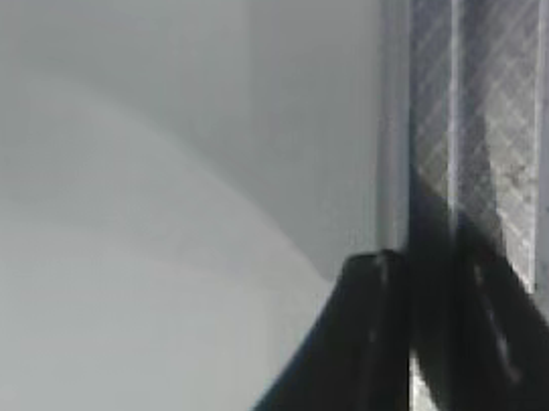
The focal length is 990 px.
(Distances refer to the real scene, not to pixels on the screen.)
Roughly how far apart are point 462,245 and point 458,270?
17mm

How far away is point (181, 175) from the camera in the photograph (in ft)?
0.423

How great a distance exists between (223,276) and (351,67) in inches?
1.27

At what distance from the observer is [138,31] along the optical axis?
4.74 inches

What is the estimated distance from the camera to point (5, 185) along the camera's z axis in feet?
0.422

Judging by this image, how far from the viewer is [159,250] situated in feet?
0.437

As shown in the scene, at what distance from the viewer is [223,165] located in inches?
5.07

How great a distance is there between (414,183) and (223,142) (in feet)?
0.081

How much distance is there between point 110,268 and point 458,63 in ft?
0.169

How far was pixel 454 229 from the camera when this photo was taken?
129mm

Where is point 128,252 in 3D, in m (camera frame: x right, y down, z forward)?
(-0.018, 0.006, 0.133)

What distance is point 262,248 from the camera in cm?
13.4

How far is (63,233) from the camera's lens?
0.132m

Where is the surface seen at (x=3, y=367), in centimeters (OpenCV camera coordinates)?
(-3.4, 2.0, 13.9)

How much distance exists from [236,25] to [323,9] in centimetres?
1.1

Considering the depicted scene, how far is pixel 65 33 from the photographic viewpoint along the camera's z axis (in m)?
0.120

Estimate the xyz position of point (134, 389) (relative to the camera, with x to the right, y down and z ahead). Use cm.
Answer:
(-1.8, 2.4, 14.2)
